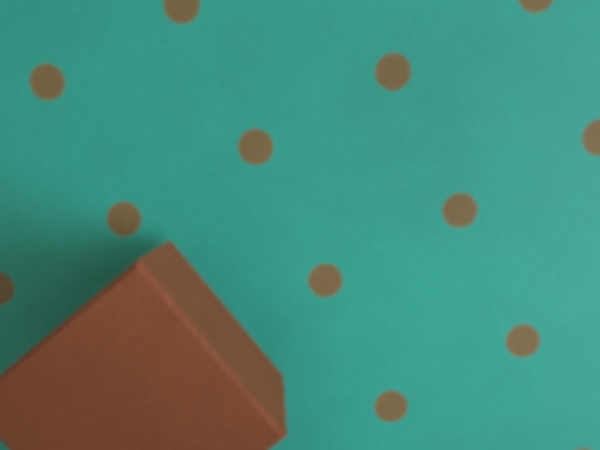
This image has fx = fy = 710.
Quick one: the block near 140,404 nearer the lens than the spot at 594,74?
Options: No | Yes
Yes
From where this photo was taken, how far away is the spot at 83,232?
Options: 336 mm | 126 mm | 550 mm | 206 mm
126 mm
Guess how far the spot at 41,50 is from the lens.
Options: 525 mm | 124 mm | 255 mm
124 mm
